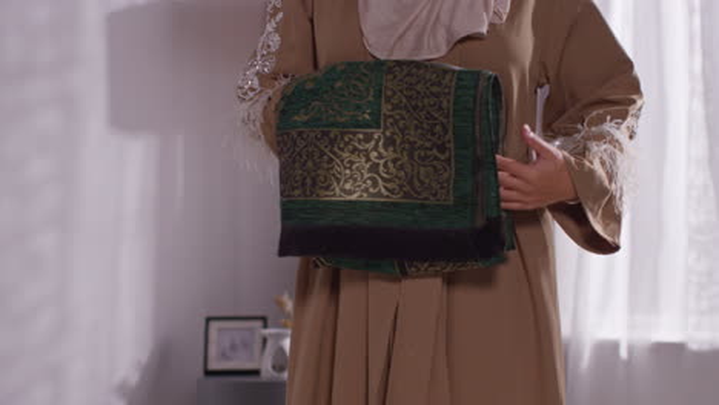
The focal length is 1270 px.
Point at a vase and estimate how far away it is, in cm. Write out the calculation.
Location: (275, 353)
Endpoints: (272, 378), (278, 329)
Span in pixels = √((278 − 272)² + (378 − 329)²) = 49 px
True span ≈ 13.7 cm
Distance = focal length × true span ÷ span in pixels = 1270 × 13.7 ÷ 49 = 355.1 cm
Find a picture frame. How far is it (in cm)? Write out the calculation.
Location: (234, 344)
Endpoints: (205, 372), (266, 316)
Span in pixels = √((266 − 205)² + (372 − 316)²) = 83 px
True span ≈ 23.3 cm
Distance = focal length × true span ÷ span in pixels = 1270 × 23.3 ÷ 83 = 356.5 cm
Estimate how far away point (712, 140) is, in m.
3.31
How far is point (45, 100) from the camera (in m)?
2.77
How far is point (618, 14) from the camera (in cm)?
354.0
